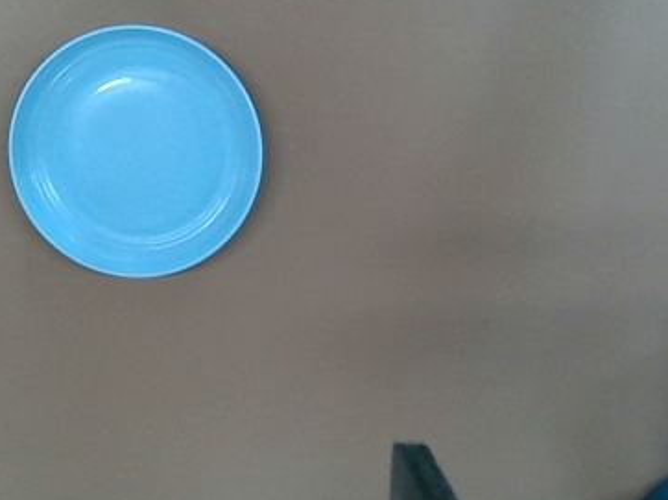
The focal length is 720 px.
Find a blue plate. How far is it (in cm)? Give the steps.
Location: (133, 131)
Endpoints: (10, 151), (261, 151)
Apparent size = 261 - 10 = 251 px
Actual size ~ 19.9 cm
Distance from the camera = focal length * actual size / apparent size = 720 * 19.9 / 251 = 57.1 cm
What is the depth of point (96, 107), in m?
0.570
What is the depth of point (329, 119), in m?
0.577
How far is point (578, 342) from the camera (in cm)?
61.0
